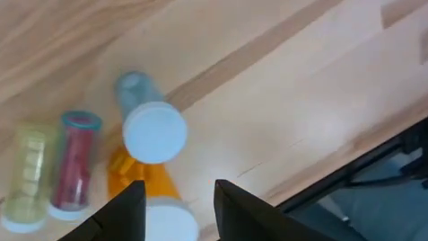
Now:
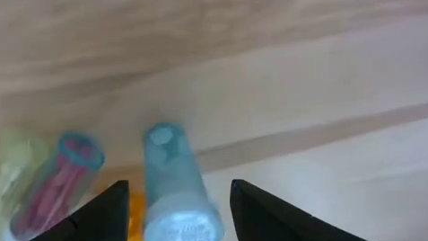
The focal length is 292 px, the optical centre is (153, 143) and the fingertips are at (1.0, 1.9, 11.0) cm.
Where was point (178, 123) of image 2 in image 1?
[142, 70]
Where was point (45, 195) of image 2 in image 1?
[67, 168]
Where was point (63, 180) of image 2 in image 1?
[77, 150]
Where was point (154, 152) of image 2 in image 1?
[127, 95]
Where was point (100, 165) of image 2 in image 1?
[100, 126]
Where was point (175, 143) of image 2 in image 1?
[143, 85]
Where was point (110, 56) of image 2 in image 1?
[76, 37]
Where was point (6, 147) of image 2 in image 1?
[24, 141]
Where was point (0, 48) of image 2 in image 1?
out of view
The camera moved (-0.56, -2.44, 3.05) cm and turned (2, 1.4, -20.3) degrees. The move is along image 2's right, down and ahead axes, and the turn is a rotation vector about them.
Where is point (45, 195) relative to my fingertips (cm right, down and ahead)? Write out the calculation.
Same point in image 1: (67, 168)
Lens distortion: small
Corrected for the turn = (67, 168) rotated by (-2, -1.4, 20.3) degrees = (54, 145)
Disparity in y = 145 - 195 = -50 px
Pixels from centre = 145 - 143 = 2 px
Depth = (focal length * move down - pixels from centre * move ahead) / disparity = (292 * (-2.44) - 2 * 3.05) / (-50) = (-712.48 - 6.1) / (-50) = -718.58 / (-50) = 14.4 cm
Right of the camera = (x - centre x) * depth / focal length = (45 - 153) * 14.4 / 292 = -5.3 cm
Down from the camera = (y - centre y) * depth / focal length = (195 - 143) * 14.4 / 292 = 2.6 cm
Offset = (right, down, depth) - fingertips = (-5.3, 2.6, 14.4) - (1.0, 1.9, 11.0) = (-6.3, 0.7, 3.4) cm
Would the fingertips close on that exact spot? no
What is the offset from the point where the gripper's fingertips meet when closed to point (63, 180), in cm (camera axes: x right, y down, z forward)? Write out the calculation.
Same point in image 1: (77, 150)
Lens distortion: small
Corrected for the turn = (77, 150) rotated by (-2, -1.4, 20.3) degrees = (70, 132)
Disparity in y = 132 - 180 = -48 px
Pixels from centre = 132 - 143 = -11 px
Depth = (focal length * move down - pixels from centre * move ahead) / disparity = (292 * (-2.44) - (-11) * 3.05) / (-48) = (-712.48 - (-33.55)) / (-48) = -678.93 / (-48) = 14.1 cm
Right of the camera = (x - centre x) * depth / focal length = (63 - 153) * 14.1 / 292 = -4.3 cm
Down from the camera = (y - centre y) * depth / focal length = (180 - 143) * 14.1 / 292 = 1.8 cm
Offset = (right, down, depth) - fingertips = (-4.3, 1.8, 14.1) - (1.0, 1.9, 11.0) = (-5.3, -0.1, 3.1) cm
Would the fingertips close on that exact spot? no
